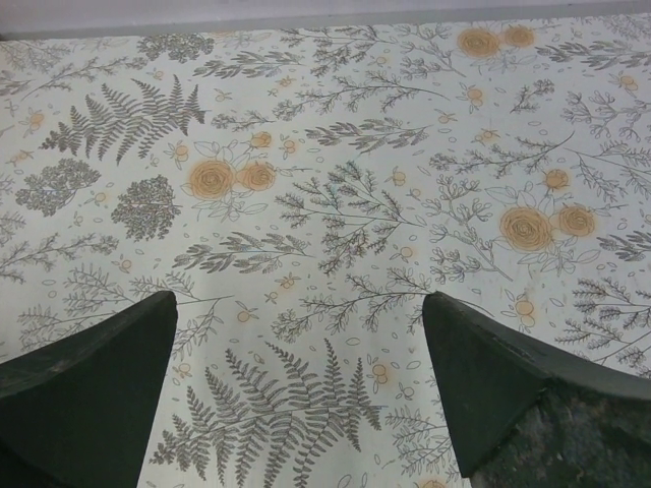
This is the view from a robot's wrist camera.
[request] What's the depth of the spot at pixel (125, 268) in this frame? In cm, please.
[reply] 34.3
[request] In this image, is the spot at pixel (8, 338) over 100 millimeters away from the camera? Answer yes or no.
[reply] yes
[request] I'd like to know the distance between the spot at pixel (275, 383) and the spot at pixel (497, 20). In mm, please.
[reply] 405
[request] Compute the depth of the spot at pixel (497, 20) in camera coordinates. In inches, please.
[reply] 17.5
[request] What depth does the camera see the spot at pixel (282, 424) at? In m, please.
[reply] 0.296
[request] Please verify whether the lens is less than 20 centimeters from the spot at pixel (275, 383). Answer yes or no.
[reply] no
